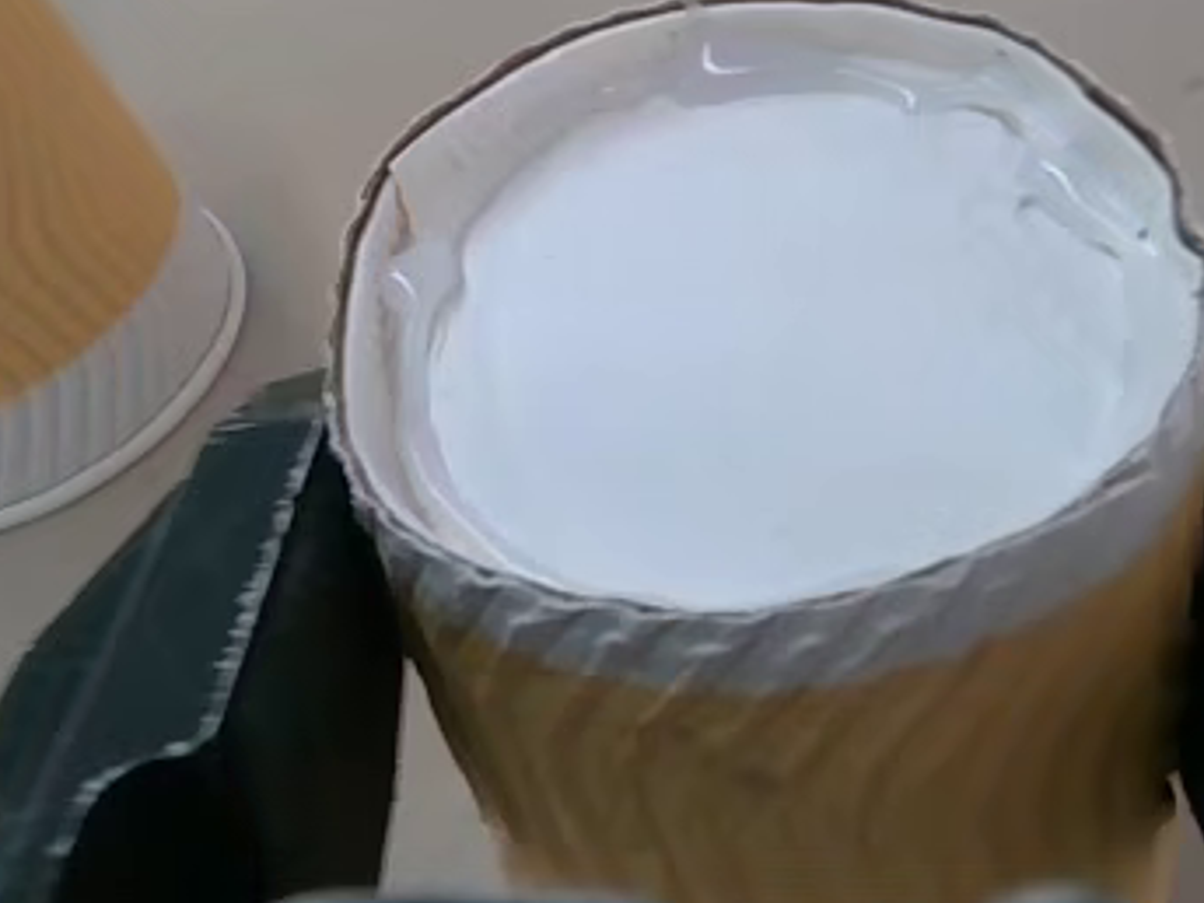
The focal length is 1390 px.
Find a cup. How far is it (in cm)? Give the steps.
Pixel: (782, 355)
Opposite edges: (358, 504), (1202, 504)
Size in pixels = 1202 - 358 = 844 px
Physical size ≈ 4.6 cm
Depth = focal length × physical size / size in pixels = 1390 × 4.6 / 844 = 7.6 cm
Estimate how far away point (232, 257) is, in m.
0.21
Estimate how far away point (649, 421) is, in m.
0.08
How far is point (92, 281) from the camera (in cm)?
19.1
